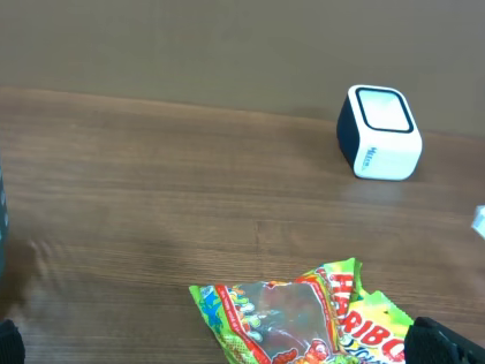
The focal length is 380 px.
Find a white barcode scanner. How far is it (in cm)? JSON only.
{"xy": [380, 142], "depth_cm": 48.1}
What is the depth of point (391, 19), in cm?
54.2
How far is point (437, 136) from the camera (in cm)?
64.4
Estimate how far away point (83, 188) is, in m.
0.426
